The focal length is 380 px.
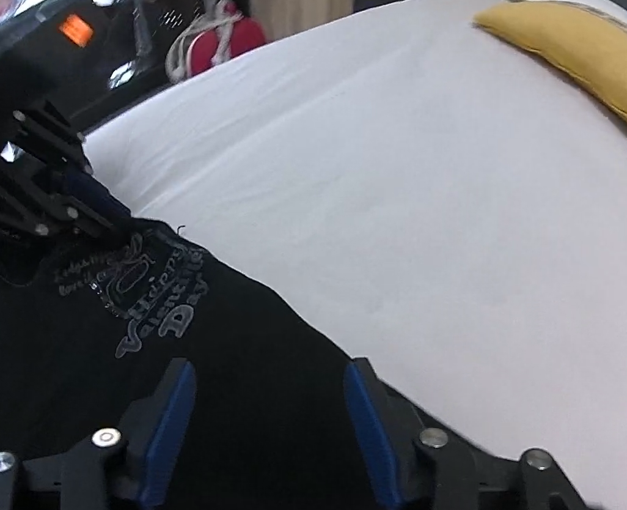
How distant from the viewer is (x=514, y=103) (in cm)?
40.9

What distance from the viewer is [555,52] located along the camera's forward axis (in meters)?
0.48

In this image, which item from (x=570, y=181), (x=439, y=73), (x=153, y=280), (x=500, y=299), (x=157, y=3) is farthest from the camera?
(x=157, y=3)

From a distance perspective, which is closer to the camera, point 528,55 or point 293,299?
point 293,299

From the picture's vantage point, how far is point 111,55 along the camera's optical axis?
1.16 m

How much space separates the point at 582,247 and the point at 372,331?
22.8 cm

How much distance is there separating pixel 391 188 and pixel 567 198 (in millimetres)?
196

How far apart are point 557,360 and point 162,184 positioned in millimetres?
326

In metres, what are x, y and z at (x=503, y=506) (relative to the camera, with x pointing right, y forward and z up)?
(0.046, 0.065, -0.056)

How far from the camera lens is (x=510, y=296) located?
0.828ft

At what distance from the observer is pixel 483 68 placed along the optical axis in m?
0.46

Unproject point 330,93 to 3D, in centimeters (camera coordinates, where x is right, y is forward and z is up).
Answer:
(2.1, 37.5, 17.1)

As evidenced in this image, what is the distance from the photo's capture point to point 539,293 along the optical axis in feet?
0.84

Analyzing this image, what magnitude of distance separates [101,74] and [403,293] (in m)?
1.47

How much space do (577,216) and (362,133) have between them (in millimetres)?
231

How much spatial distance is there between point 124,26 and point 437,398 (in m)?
1.53

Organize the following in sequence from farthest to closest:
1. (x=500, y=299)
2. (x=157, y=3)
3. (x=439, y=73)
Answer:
(x=157, y=3), (x=439, y=73), (x=500, y=299)

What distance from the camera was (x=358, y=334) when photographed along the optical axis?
22.8 cm

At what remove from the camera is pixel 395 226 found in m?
0.28

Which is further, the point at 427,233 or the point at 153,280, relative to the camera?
the point at 427,233

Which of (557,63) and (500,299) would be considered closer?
(500,299)

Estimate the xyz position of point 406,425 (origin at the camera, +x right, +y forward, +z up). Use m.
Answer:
(0.024, 0.086, -0.042)

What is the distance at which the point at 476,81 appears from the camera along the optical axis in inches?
16.89
